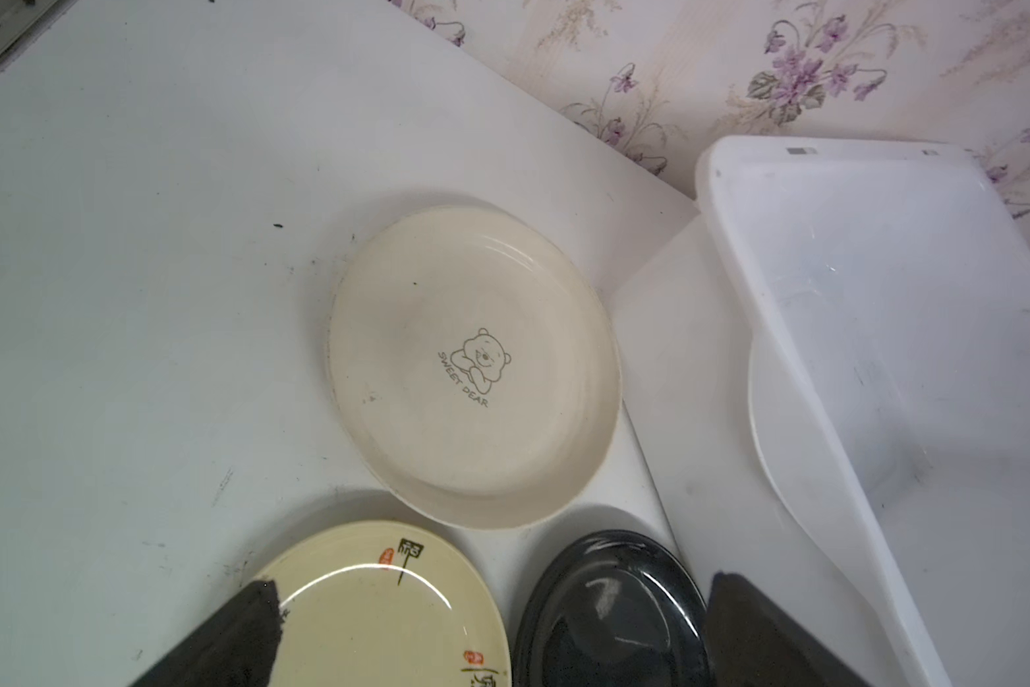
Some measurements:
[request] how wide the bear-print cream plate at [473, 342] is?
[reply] 7.6 inches
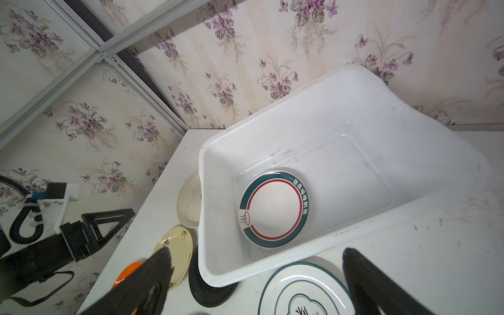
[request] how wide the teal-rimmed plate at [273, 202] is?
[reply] 6.8 inches
